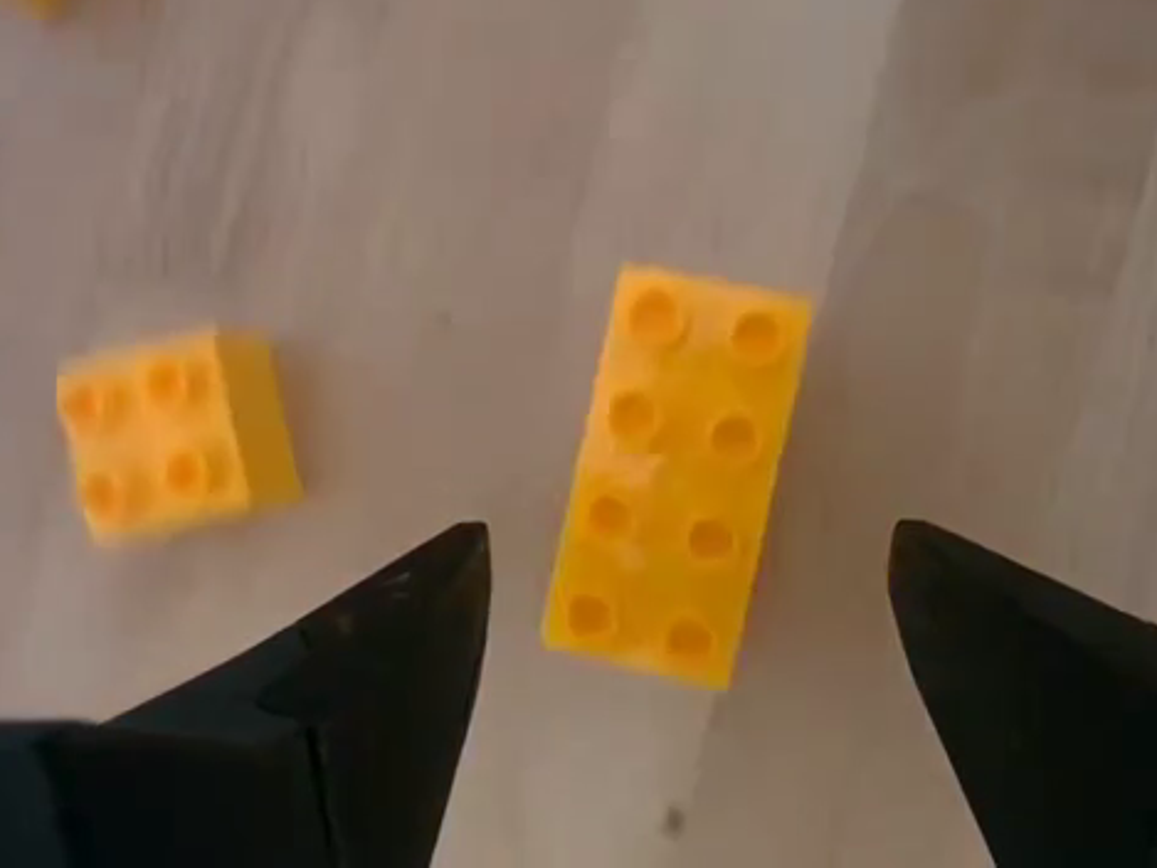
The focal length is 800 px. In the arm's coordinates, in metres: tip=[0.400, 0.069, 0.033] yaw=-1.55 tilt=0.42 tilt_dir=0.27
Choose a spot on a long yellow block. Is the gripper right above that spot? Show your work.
Long yellow block: pixel (684, 474)
Where the gripper would land: (693, 550)
Error right in the picture ≈ -0.002 m
Error up in the picture ≈ 0.013 m
Picture right, in the arm's axes = (cos(yaw), sin(yaw)) = (cos(-1.55), sin(-1.55)) = (0.021, -1.000)
Picture up, in the arm's axes = (-sin(yaw), cos(yaw)) = (1.000, 0.021)
Move = error right × picture right + error up × picture up = -0.002 × (0.021, -1.000) + 0.013 × (1.000, 0.021) = (0.013, 0.002) m
Goal = tip + move = (0.400, 0.069) + (0.013, 0.002) = (0.413, 0.071) m
Distance to move = √(0.013² + 0.002²) = 0.013 m
Lined up (within 0.02 m)? 0.013 < 0.02, so yes
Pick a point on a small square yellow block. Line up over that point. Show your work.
Small square yellow block: pixel (173, 435)
Where the gripper would land: (693, 550)
Error right in the picture ≈ -0.100 m
Error up in the picture ≈ 0.021 m
Picture right, in the arm's axes = (cos(yaw), sin(yaw)) = (cos(-1.55), sin(-1.55)) = (0.021, -1.000)
Picture up, in the arm's axes = (-sin(yaw), cos(yaw)) = (1.000, 0.021)
Move = error right × picture right + error up × picture up = -0.100 × (0.021, -1.000) + 0.021 × (1.000, 0.021) = (0.019, 0.100) m
Goal = tip + move = (0.400, 0.069) + (0.019, 0.100) = (0.419, 0.169) m
Distance to move = √(0.019² + 0.100²) = 0.102 m
Lined up to begin with (within 0.02 m)? 0.102 ≥ 0.02, so no
